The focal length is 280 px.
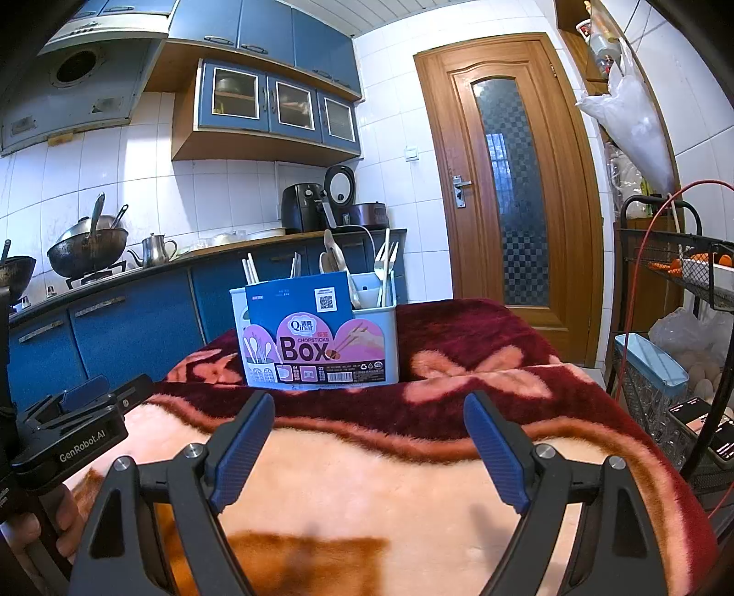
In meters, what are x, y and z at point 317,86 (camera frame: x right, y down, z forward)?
(-0.289, -1.337, 1.195)

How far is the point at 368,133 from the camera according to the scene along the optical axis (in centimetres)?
152.4

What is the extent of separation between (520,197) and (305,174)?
4.219 ft

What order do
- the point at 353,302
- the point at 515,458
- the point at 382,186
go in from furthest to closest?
the point at 382,186 > the point at 353,302 > the point at 515,458

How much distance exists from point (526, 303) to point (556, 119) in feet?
3.362

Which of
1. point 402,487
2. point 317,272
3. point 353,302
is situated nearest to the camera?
point 402,487

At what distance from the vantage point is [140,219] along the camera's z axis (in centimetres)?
85.5

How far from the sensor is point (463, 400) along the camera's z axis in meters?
0.232

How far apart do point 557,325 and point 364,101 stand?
1810 mm

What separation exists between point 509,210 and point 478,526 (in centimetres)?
146.8

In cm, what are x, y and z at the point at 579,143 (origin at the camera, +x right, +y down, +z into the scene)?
(105.2, -87.0, 89.1)

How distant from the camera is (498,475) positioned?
75 millimetres

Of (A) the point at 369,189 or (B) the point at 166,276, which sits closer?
(B) the point at 166,276

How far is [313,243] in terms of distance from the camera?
1.053 meters

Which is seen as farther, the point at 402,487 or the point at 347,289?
the point at 347,289

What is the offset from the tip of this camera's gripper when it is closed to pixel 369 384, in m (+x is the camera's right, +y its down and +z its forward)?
(0.001, 0.034, 0.164)

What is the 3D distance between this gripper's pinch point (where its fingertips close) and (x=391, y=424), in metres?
0.103

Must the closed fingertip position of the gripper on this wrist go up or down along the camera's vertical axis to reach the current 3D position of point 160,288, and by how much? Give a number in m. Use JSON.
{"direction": "up", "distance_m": 0.117}

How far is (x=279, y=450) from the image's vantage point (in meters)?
0.197

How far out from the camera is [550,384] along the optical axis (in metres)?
0.221

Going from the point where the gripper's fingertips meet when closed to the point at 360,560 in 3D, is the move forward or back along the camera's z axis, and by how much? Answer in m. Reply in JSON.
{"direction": "back", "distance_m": 0.027}

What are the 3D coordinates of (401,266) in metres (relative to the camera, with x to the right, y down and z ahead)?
(0.201, -0.310, 1.643)

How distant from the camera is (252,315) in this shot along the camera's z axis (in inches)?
11.67

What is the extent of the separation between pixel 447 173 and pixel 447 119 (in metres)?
0.329

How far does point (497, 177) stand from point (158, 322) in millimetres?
1556

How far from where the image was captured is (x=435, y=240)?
1.537m

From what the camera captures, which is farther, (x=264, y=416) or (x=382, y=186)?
(x=382, y=186)
